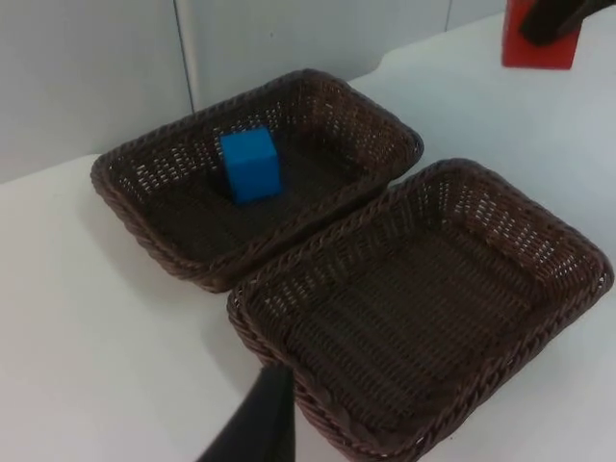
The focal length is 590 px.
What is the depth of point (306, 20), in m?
0.716
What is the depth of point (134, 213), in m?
0.518
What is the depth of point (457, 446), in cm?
46.1
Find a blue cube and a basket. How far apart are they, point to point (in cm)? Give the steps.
Blue cube: pixel (248, 151), depth ≈ 57.6 cm
Basket: pixel (414, 305), depth ≈ 53.1 cm
Offset in the image plane ≈ 21.2 cm
Depth offset = 57.6 - 53.1 = 4.5 cm
Total distance = sqrt(offset in the image plane^2 + depth offset^2) = sqrt(21.2^2 + 4.5^2) = 21.7 cm
